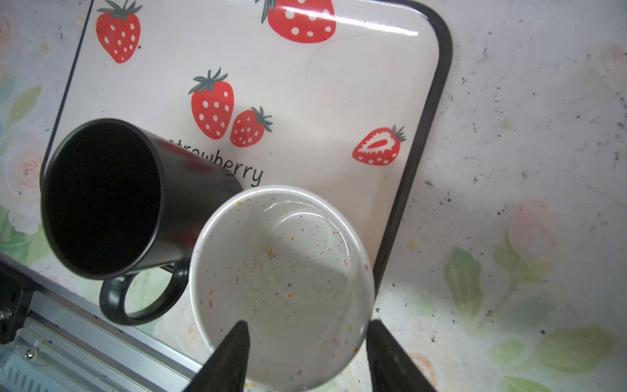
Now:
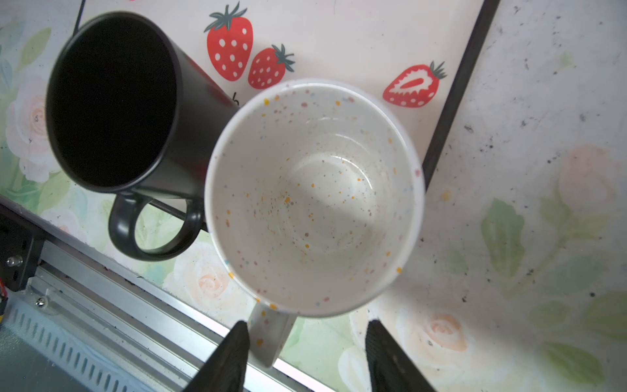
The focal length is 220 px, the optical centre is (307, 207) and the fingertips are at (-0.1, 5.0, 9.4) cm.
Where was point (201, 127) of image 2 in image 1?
[185, 203]
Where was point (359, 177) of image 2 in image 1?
[334, 231]
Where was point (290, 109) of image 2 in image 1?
[262, 201]
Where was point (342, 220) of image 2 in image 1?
[320, 270]
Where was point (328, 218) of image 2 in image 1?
[307, 269]
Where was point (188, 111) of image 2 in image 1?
[172, 196]
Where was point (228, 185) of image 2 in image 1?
[210, 269]
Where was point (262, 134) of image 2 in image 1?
[239, 219]
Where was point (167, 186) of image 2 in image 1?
[156, 260]
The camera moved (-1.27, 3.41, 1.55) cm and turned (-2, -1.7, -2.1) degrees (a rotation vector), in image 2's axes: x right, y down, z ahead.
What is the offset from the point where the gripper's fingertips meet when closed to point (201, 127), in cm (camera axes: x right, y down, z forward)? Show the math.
Same point in image 1: (185, 203)
Lens distortion: small, but non-square pixels can throw off triangulation
Depth ≈ 11.0 cm
Right of the camera ≈ -5.3 cm
Down from the camera ≈ -3.7 cm
Offset = (right, down, depth) - fingertips = (-5.3, -3.7, 11.0) - (-0.1, 5.0, 9.4) = (-5.2, -8.7, 1.6) cm
Between the fingers? no
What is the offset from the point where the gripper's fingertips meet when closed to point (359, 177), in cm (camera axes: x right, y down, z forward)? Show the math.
Same point in image 1: (334, 231)
Lens distortion: small, but non-square pixels can throw off triangulation
Depth ≈ 15.0 cm
Right of the camera ≈ 3.6 cm
Down from the camera ≈ -1.9 cm
Offset = (right, down, depth) - fingertips = (3.6, -1.9, 15.0) - (-0.1, 5.0, 9.4) = (3.7, -6.9, 5.6) cm
Between the fingers? no
